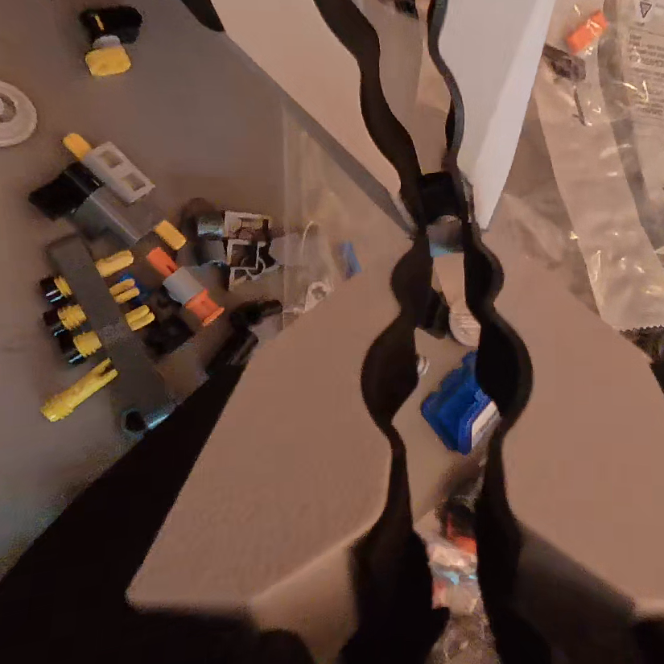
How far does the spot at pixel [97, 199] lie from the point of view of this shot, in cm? Depth: 18.1 centimetres.
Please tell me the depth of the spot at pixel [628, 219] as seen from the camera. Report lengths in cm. 26.2 centimetres.
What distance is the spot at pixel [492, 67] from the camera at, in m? It's roughly 0.115 metres from the lens.
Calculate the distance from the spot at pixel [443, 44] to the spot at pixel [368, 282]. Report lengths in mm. Straight line: 46 millimetres.
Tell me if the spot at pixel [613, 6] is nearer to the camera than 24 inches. Yes.
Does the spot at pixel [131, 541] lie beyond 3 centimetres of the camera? Yes.
